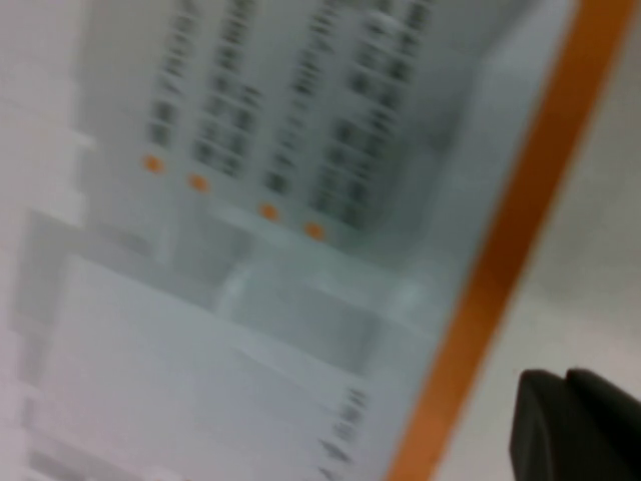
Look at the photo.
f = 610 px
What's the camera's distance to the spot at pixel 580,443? 3.4 inches.
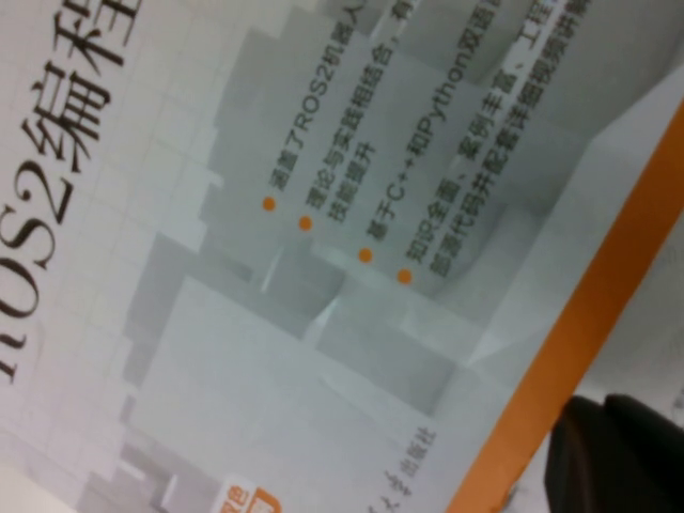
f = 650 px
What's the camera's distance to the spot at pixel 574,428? 4.1 inches.
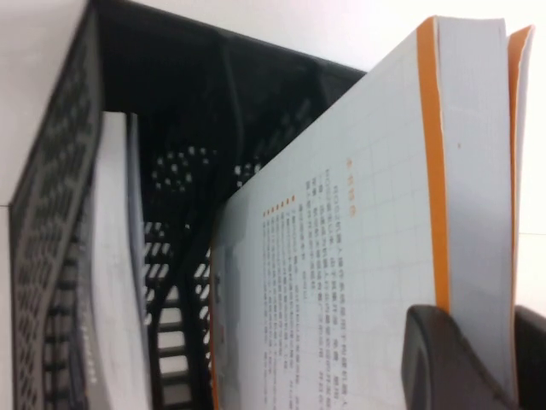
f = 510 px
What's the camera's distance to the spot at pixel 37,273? 14.1 inches.
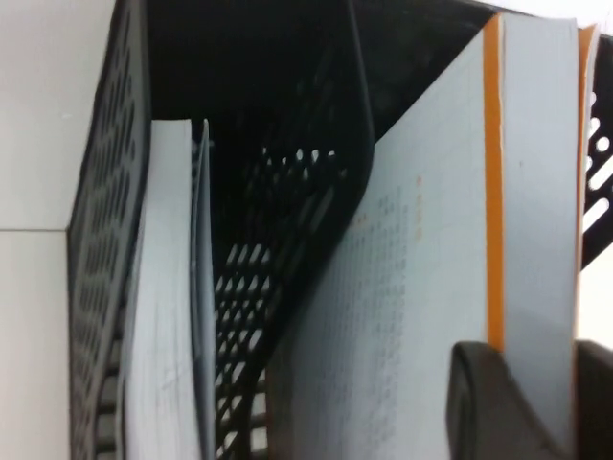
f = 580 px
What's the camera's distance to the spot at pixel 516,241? 4.4 inches.
